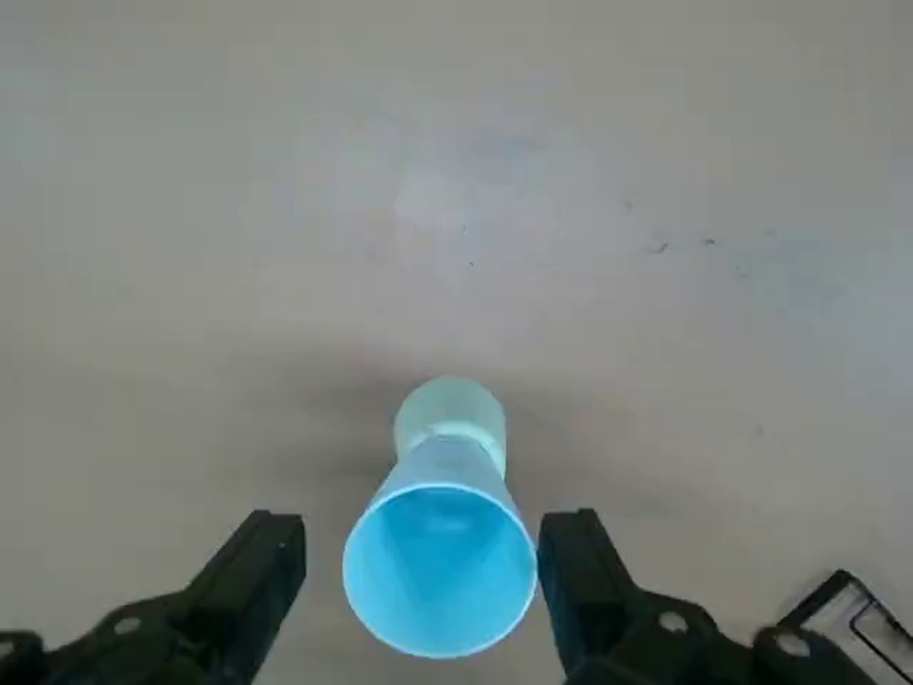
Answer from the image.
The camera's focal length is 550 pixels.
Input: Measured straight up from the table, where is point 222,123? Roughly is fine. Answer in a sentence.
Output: Relative to the table, the height of point 222,123 is 0.00 metres.
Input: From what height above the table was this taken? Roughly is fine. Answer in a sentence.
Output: The camera is 0.37 metres above the table.
